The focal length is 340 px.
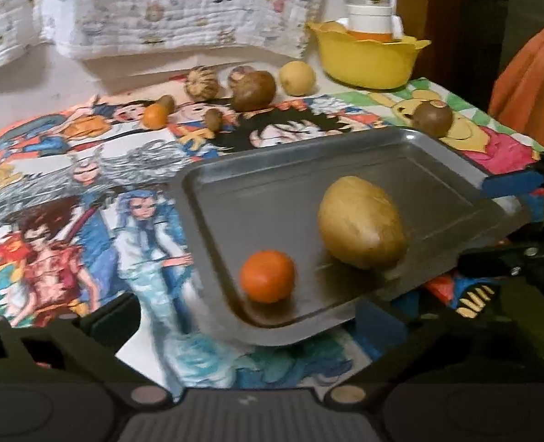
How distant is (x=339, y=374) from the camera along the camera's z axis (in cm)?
16.9

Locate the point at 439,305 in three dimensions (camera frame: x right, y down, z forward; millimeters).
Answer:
(113, 56, 203)

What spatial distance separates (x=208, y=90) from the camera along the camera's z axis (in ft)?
1.489

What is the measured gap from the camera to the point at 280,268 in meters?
0.198

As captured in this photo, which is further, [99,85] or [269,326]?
[99,85]

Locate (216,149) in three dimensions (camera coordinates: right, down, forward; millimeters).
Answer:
(-60, -79, 362)

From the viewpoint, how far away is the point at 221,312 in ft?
0.609

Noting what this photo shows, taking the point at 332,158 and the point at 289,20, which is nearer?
the point at 332,158

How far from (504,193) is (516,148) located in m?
0.279

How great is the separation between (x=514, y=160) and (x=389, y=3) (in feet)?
1.071

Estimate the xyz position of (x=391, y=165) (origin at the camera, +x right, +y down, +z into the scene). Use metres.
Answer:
(0.127, -0.058, 0.341)

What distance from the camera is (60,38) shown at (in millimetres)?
325

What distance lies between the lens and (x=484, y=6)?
1.820ft

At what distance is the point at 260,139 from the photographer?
38.2 centimetres

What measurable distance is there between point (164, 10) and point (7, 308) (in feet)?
1.442

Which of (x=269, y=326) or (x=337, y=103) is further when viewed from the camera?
(x=337, y=103)

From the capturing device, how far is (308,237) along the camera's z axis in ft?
0.848

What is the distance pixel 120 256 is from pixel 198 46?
38.7 centimetres

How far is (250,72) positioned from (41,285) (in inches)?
14.47

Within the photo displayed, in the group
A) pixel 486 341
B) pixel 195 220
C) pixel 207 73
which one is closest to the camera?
pixel 486 341

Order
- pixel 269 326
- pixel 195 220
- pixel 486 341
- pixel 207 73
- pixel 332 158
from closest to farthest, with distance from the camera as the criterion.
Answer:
pixel 486 341
pixel 269 326
pixel 195 220
pixel 332 158
pixel 207 73

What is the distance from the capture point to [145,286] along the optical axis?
21.5 cm

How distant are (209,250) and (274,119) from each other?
247 mm
